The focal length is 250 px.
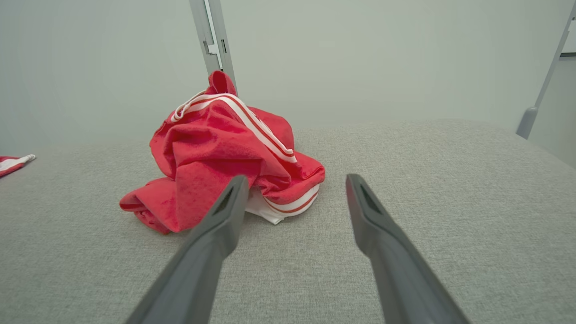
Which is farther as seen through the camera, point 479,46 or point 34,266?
point 479,46

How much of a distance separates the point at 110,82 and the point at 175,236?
745 mm

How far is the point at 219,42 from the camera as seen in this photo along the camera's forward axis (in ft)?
2.25

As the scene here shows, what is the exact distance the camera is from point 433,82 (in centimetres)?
73.2

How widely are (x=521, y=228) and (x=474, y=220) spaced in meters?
0.04

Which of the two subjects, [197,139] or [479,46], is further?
[479,46]

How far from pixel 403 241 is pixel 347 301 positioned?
136 mm

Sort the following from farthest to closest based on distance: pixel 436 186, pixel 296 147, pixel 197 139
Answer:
pixel 296 147 > pixel 436 186 > pixel 197 139

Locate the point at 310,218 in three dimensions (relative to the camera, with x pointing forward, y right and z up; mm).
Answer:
(250, 22, -57)

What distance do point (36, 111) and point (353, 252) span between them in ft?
3.64

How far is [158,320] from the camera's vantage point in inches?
2.07

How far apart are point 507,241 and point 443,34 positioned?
0.66m

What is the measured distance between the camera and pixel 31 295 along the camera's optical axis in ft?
0.67

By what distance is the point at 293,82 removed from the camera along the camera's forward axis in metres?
0.74

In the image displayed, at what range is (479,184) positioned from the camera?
0.910ft

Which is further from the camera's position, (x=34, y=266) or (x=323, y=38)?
(x=323, y=38)

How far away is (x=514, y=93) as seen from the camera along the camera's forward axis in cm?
74.7

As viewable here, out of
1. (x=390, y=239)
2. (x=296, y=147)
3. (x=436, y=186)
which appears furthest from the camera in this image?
(x=296, y=147)

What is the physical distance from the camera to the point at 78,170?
14.81 inches

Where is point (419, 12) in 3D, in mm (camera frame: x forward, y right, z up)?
(640, 349, 397)

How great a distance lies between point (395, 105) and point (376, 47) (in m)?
0.19

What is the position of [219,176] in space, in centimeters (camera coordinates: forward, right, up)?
(21.0, -5.9, -1.2)

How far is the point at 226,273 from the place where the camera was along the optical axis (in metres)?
0.21
